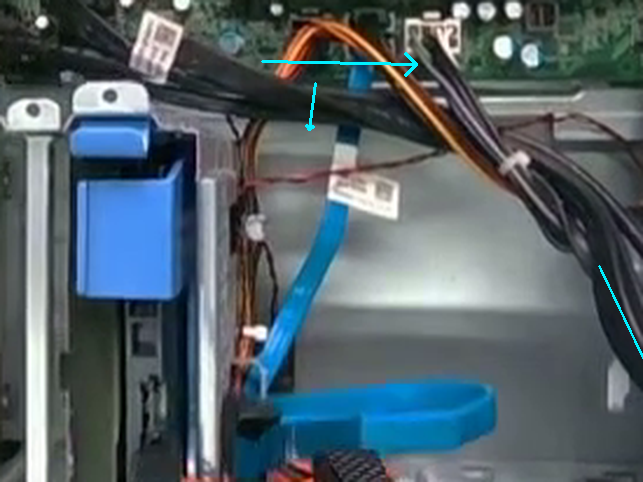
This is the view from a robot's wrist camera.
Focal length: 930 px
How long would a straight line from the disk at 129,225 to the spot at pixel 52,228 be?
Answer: 0.020 m
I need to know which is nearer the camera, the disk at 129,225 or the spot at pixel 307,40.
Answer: the disk at 129,225
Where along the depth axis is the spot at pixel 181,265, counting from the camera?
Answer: 0.213 m
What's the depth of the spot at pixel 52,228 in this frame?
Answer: 0.210 m
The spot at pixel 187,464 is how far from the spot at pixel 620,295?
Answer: 0.118 m
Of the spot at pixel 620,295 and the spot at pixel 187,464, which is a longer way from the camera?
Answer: the spot at pixel 620,295
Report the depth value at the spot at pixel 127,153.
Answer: 0.201 m
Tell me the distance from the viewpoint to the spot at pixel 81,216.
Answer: 0.203 m
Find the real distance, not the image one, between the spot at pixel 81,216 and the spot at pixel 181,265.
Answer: 0.026 m
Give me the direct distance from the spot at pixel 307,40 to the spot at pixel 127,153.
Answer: 0.122 m
